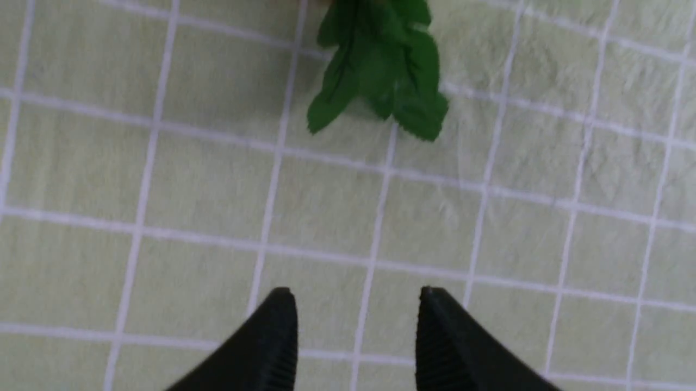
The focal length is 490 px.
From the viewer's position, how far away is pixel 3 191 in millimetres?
176

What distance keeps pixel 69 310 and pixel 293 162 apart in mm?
100

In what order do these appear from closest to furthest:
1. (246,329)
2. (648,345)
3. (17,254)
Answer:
(246,329) → (17,254) → (648,345)

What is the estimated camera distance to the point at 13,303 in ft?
0.58

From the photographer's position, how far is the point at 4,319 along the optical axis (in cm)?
17.7

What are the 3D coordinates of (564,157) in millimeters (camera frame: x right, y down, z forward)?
(102, -21, 234)

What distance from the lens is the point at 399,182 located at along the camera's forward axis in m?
0.21

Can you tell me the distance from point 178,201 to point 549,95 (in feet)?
0.56

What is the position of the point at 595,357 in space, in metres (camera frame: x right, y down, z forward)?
(0.121, 0.077, 0.243)

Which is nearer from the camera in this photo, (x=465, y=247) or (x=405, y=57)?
(x=405, y=57)

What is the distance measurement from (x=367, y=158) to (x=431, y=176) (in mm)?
30

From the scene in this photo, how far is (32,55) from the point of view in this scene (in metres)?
0.18

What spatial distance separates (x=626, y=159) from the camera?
0.24 meters

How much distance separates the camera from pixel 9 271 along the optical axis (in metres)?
0.18

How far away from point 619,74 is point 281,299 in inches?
8.39

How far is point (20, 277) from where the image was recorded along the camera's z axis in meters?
0.18

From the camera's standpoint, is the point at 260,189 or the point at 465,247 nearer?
the point at 260,189

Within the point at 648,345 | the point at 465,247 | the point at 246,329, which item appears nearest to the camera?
the point at 246,329

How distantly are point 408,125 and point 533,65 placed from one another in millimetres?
68

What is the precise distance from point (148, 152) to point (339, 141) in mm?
75

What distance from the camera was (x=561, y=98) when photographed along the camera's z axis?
0.759ft

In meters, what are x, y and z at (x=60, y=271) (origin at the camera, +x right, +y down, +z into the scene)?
(-0.107, 0.026, 0.182)

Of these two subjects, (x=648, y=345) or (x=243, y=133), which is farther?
(x=648, y=345)
